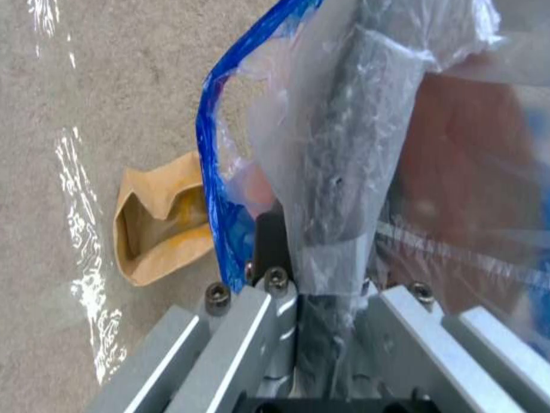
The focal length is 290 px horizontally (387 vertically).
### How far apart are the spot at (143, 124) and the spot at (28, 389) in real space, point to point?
Just about 286 millimetres.

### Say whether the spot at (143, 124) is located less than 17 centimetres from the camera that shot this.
No

